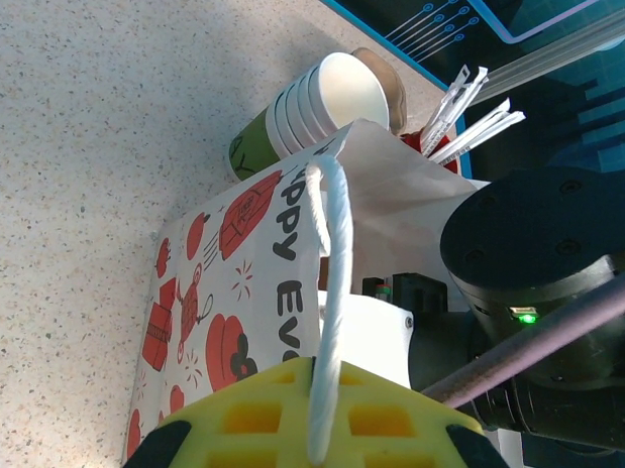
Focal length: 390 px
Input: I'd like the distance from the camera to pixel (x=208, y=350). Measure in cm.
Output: 19.6
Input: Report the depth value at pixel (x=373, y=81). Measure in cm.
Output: 36.3
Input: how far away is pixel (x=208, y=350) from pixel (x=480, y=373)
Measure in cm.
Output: 13.0
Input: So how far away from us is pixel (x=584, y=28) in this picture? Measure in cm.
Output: 74.4
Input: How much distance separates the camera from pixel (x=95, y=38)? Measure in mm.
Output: 369
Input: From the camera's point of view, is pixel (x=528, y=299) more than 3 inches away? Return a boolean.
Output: true
